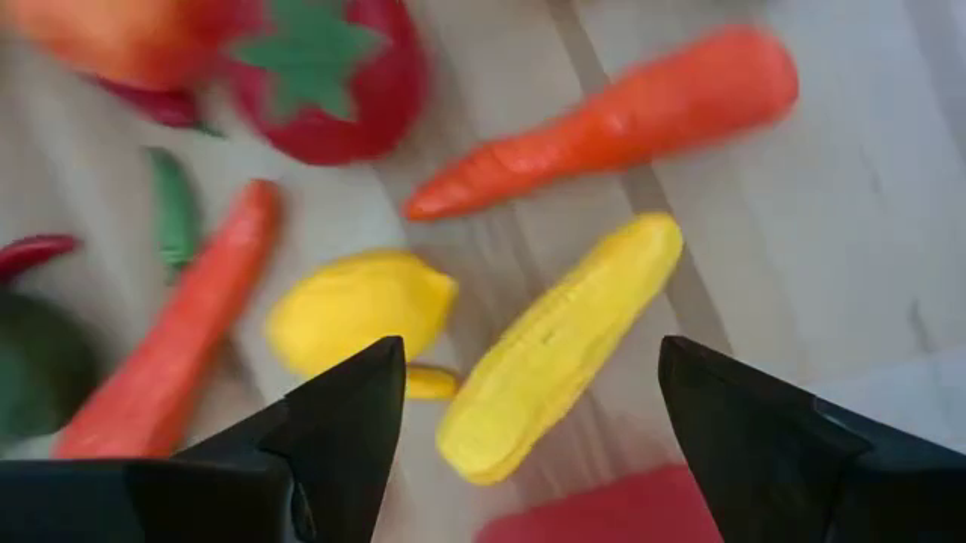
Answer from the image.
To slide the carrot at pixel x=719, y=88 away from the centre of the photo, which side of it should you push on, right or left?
left

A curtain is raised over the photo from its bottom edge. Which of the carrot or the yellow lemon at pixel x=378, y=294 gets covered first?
the yellow lemon

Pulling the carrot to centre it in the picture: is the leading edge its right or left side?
left

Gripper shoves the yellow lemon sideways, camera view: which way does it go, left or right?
left

